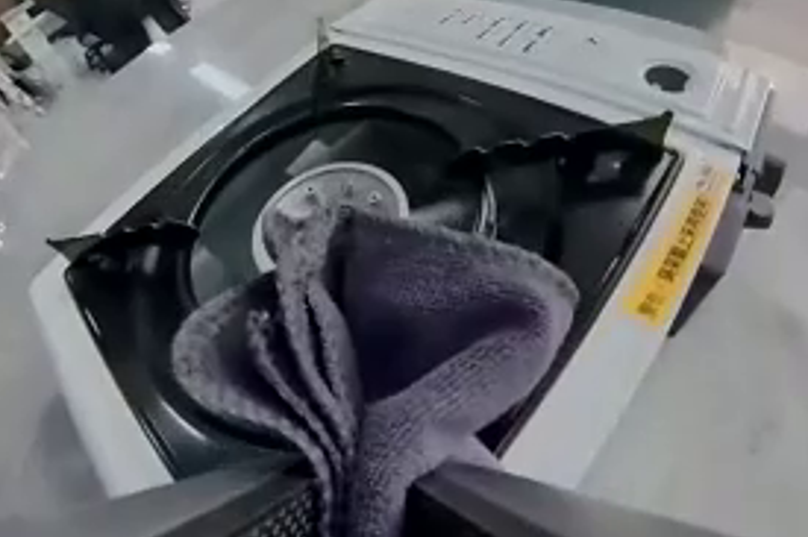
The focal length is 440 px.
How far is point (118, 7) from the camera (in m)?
1.955
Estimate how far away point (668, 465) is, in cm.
15.2
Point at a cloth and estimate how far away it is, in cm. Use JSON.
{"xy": [395, 335], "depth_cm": 9.6}
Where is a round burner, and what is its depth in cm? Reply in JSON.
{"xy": [342, 186], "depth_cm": 18.8}
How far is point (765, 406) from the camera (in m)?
0.151
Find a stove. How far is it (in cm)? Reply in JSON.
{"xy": [583, 142], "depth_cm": 15.6}
